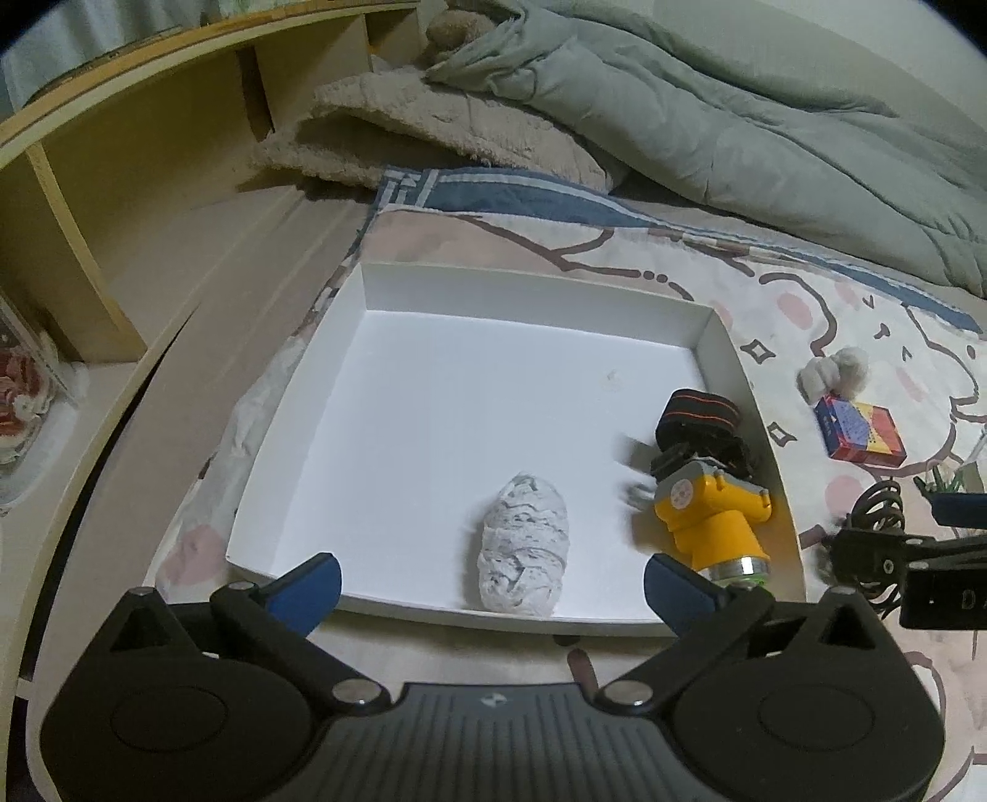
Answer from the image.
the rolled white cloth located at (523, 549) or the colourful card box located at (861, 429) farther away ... colourful card box
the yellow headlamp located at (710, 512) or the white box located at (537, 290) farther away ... white box
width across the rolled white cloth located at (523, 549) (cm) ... 5
